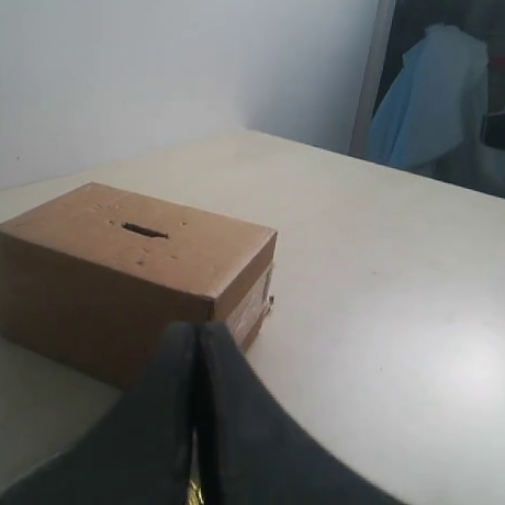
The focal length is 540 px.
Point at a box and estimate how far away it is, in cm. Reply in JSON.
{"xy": [122, 275], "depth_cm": 37.2}
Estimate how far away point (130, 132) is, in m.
0.885
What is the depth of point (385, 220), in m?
0.742
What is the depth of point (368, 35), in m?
1.407
